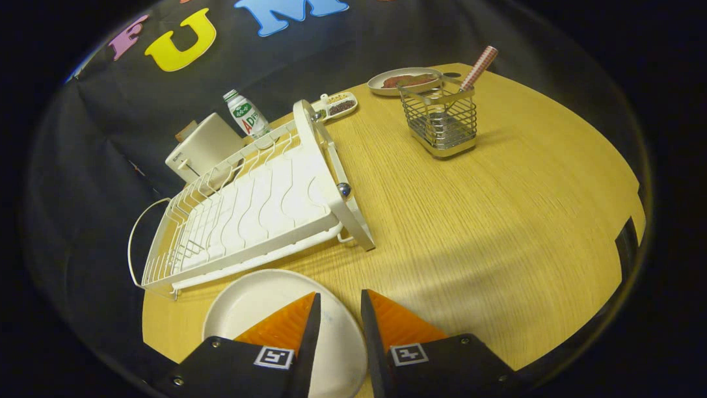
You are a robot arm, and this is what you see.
Query: Estimate how far from the lens the spot at (x=277, y=196) is. Tell me briefly.
Result: It's roughly 309 mm from the lens.
Query: Which of these two is further from the camera: the spot at (x=403, y=354), the spot at (x=295, y=172)? Tell me briefly.
Result: It's the spot at (x=295, y=172).
Query: Camera distance of the spot at (x=439, y=259)? Tell me briefly.
Result: About 164 mm from the camera.
Query: Which is nearest the camera out of the spot at (x=364, y=77) and the spot at (x=382, y=77)? Tell me briefly.
Result: Looks like the spot at (x=382, y=77).
Query: Compute the depth of the spot at (x=333, y=101) in camera coordinates. Tell me briefly.
Result: Close to 527 mm.
Query: distance from the spot at (x=277, y=196) to the spot at (x=439, y=259)? Tell me briefly.
Result: Estimated: 246 mm.
